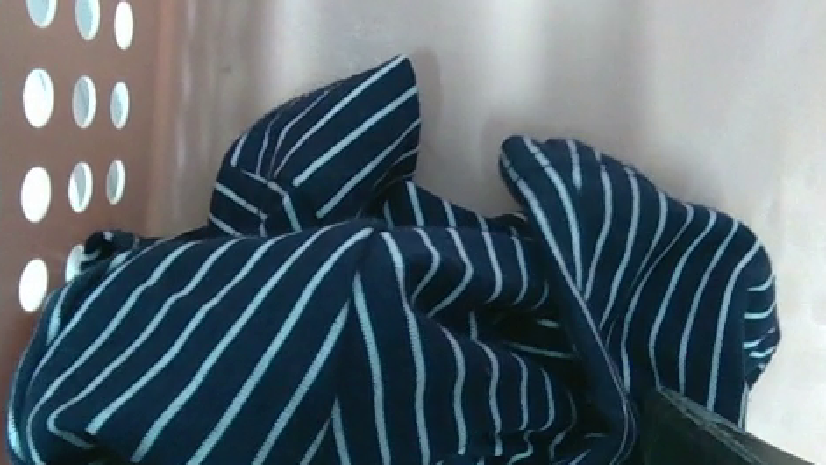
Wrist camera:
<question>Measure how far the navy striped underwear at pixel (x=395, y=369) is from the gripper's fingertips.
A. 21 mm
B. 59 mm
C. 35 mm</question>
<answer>C</answer>
